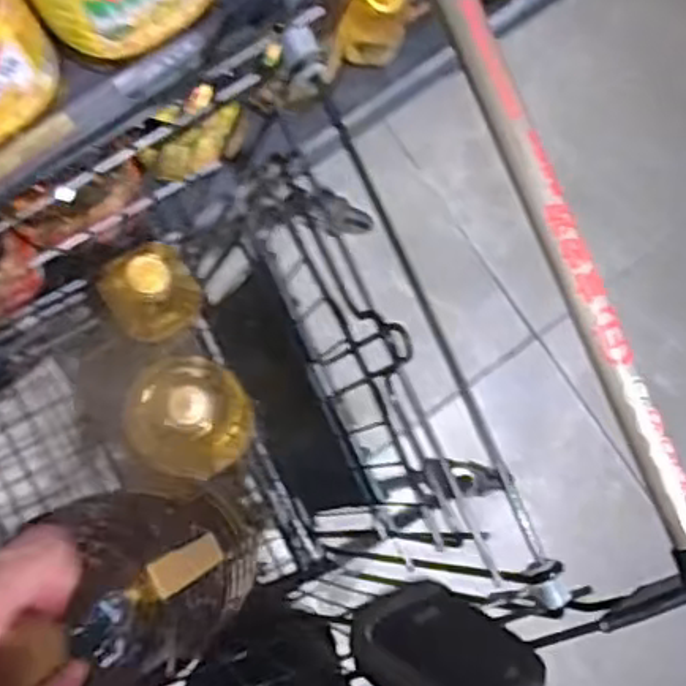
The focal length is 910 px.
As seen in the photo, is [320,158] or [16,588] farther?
[320,158]

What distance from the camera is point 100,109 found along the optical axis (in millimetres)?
859

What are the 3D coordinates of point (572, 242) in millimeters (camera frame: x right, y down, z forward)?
(139, -60, 540)

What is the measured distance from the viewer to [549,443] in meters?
1.35

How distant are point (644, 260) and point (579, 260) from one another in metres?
0.90

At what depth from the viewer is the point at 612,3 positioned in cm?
141.1

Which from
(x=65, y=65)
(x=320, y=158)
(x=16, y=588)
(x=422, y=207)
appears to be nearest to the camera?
(x=16, y=588)

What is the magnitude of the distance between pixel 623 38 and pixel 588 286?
3.385ft

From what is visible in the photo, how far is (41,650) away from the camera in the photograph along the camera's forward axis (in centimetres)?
36.1

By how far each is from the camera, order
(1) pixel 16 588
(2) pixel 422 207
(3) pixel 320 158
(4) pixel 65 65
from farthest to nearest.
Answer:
(2) pixel 422 207 > (3) pixel 320 158 > (4) pixel 65 65 > (1) pixel 16 588

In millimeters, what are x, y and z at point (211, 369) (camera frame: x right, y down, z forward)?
(-108, 23, 786)

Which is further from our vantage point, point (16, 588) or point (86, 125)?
point (86, 125)

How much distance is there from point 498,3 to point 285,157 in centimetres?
35.2

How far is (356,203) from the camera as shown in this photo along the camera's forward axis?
1.32m

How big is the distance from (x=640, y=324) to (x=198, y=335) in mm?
732

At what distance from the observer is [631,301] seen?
1.38 metres

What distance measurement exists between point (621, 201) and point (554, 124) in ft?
0.54

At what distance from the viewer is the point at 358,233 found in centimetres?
131.4

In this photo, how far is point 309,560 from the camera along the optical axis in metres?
0.99

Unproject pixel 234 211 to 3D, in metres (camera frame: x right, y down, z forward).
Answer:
(-0.133, -0.166, 1.208)

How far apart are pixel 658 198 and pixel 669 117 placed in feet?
0.44

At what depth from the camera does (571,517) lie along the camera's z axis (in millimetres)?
1341
